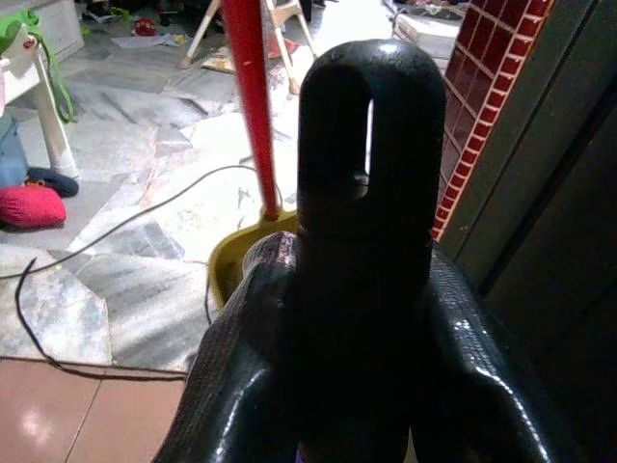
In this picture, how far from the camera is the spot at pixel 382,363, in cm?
Relative to the camera, the spot at pixel 382,363 sits at a depth of 6.4 centimetres.
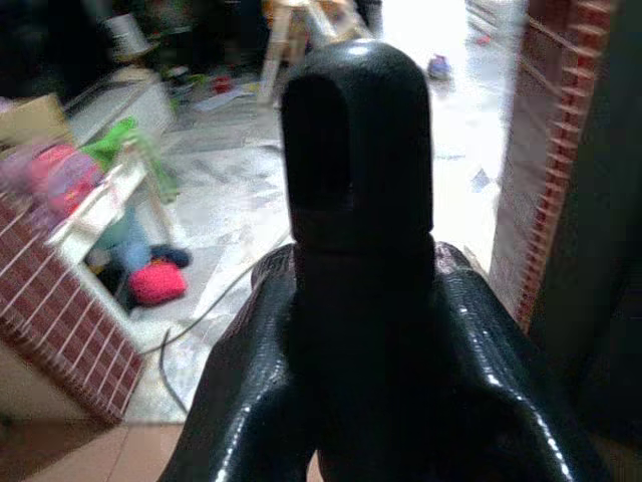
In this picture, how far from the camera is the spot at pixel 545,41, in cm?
Relative to the camera, the spot at pixel 545,41 sits at a depth of 47.6 centimetres.
